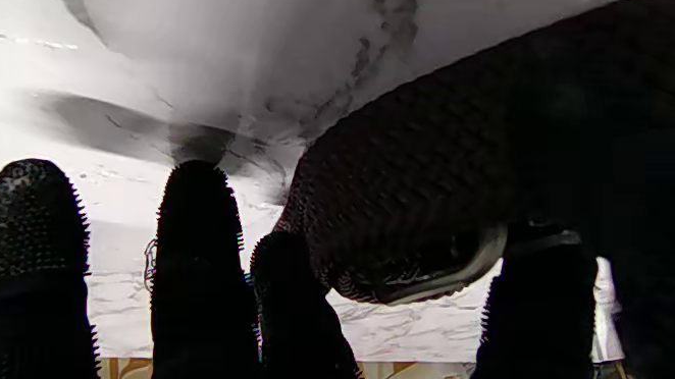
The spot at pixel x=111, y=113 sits 0.126 metres from the camera.
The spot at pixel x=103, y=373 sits 0.666 metres from the camera.
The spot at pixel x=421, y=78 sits 0.110 metres from the camera.
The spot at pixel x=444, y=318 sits 0.433 metres from the camera.
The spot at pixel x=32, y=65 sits 0.108 metres from the camera.
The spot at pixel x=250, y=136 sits 0.140 metres from the camera.
